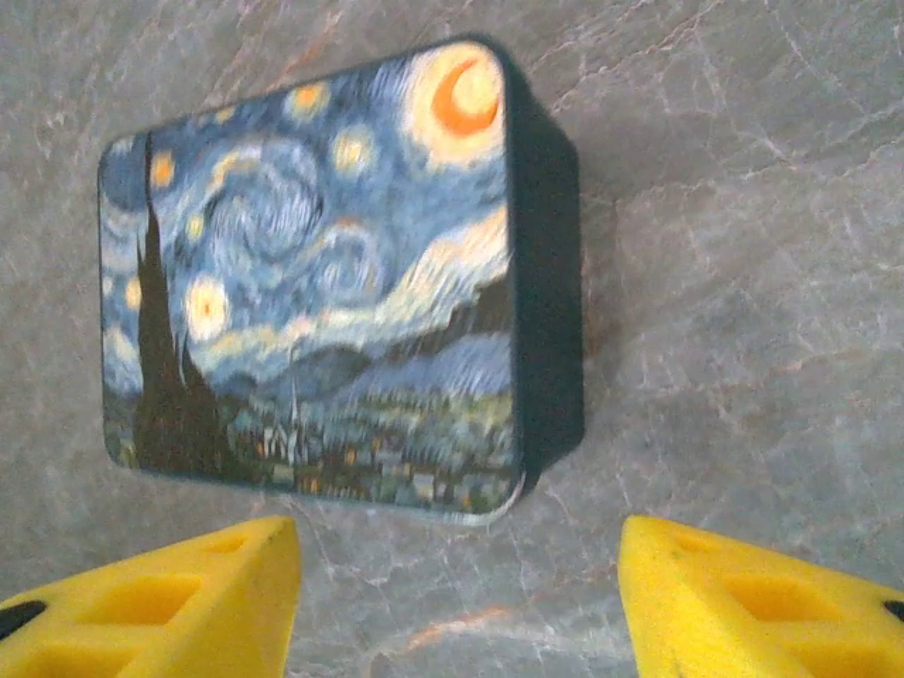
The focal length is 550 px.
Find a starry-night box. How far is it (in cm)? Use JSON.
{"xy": [341, 257], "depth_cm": 16.3}
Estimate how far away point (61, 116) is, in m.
0.357
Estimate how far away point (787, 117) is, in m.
0.177
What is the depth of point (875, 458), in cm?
16.7
